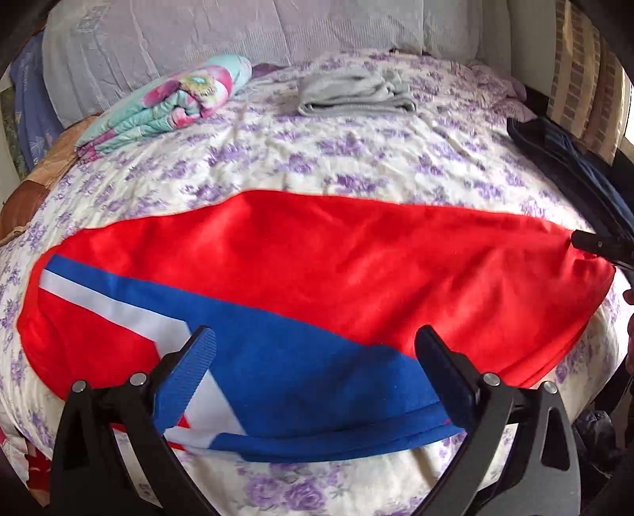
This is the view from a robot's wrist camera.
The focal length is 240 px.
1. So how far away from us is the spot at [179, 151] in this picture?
29.5 centimeters
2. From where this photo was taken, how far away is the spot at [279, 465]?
9.0 centimeters
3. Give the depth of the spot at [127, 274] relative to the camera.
14.4 centimeters
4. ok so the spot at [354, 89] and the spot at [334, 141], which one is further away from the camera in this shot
the spot at [354, 89]
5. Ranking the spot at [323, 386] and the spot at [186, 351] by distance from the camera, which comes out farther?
the spot at [323, 386]
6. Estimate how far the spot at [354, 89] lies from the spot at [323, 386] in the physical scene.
45.5 centimeters
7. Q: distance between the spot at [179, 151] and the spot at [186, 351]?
32.7 centimeters
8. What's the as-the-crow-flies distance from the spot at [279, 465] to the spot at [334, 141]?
34.5 centimeters
